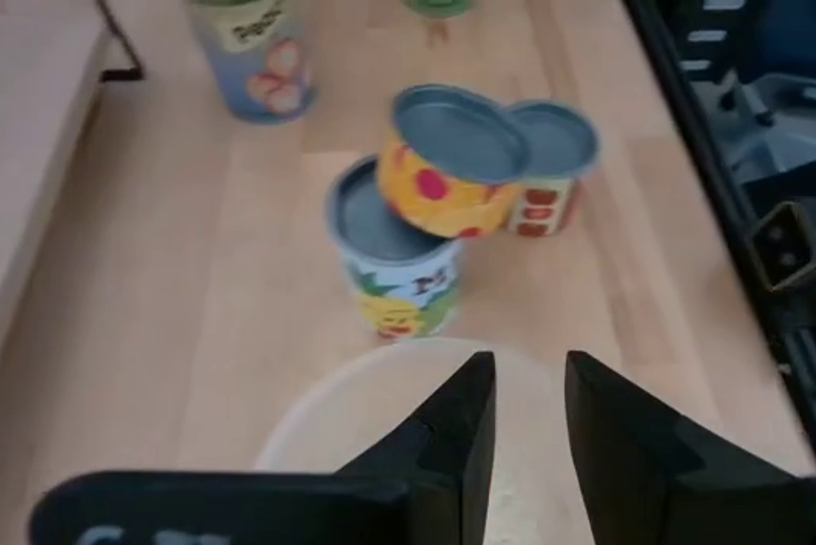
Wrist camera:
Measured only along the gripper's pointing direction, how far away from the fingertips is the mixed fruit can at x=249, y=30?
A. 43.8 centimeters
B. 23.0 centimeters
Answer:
B
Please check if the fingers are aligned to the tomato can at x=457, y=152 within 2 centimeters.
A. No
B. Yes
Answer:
A
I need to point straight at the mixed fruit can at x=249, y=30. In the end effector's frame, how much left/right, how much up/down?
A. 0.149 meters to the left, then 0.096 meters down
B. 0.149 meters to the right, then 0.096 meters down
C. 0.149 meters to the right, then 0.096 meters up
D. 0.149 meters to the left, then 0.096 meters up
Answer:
D
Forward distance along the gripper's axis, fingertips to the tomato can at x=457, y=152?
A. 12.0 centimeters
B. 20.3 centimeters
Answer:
A
